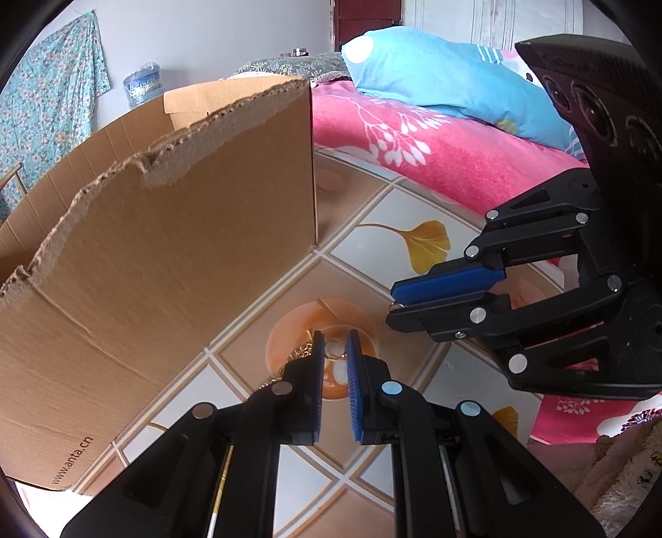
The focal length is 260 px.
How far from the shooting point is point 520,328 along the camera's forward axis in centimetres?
7.1

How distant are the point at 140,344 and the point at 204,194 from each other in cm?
7.3

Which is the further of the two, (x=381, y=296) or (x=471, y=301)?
(x=381, y=296)

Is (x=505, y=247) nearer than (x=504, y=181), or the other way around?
(x=505, y=247)

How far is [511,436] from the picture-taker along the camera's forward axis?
0.048m

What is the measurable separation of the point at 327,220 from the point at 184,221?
0.122 meters

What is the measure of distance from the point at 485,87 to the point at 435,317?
0.413 metres

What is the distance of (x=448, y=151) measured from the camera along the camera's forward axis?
241mm

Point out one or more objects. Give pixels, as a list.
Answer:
- gold chain (299, 355)
- small gold ring (336, 348)

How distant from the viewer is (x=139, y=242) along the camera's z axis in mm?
70

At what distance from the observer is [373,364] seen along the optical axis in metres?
0.093

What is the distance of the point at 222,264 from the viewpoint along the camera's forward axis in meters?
0.113

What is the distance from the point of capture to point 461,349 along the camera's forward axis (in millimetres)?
129

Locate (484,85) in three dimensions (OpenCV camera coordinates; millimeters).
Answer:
(245, -310, 262)

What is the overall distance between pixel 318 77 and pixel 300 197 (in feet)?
1.673

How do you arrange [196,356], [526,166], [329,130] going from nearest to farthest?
[196,356], [526,166], [329,130]

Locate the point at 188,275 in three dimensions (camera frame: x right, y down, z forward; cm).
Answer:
(-6.2, -0.2, 9.8)

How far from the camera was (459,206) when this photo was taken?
0.653 ft
